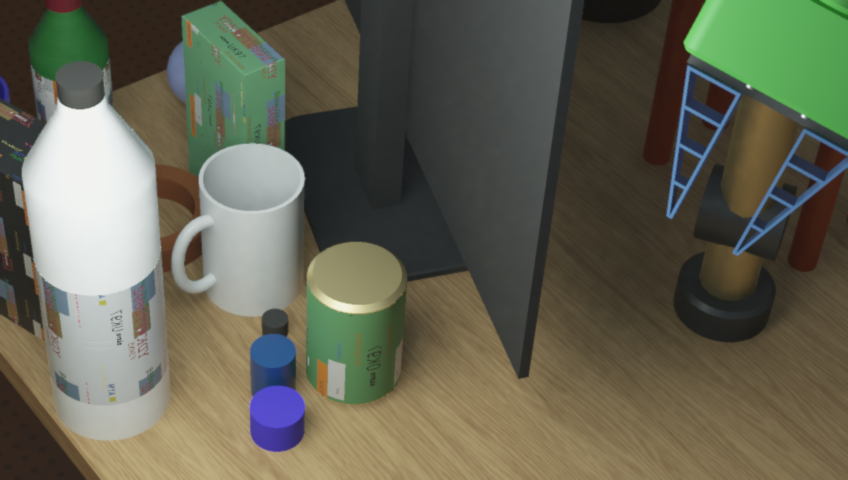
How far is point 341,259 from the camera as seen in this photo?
1.29 meters

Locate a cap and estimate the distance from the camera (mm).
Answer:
[275, 322], 1365 mm

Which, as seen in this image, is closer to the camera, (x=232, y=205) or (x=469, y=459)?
(x=469, y=459)

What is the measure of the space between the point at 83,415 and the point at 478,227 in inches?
12.67

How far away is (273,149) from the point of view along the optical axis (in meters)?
1.37

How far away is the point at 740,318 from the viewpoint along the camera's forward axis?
54.17 inches

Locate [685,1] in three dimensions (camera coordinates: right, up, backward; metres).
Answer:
(0.215, 0.196, -1.428)

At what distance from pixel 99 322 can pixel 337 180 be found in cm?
34.9

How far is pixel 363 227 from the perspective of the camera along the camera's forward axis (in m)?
1.46

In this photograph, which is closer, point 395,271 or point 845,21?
point 845,21

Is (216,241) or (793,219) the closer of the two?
(216,241)

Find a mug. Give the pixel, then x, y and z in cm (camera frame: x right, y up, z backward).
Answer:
[247,242], at (-13.6, -0.2, -133.3)

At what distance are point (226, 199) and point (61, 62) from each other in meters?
0.18

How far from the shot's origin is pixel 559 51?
104.6cm

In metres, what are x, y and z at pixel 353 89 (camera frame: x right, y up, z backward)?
(-0.065, 0.139, -1.605)

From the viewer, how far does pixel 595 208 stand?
59.30 inches

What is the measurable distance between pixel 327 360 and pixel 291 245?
0.360 feet

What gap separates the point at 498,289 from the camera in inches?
49.26

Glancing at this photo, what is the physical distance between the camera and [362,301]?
4.123 ft
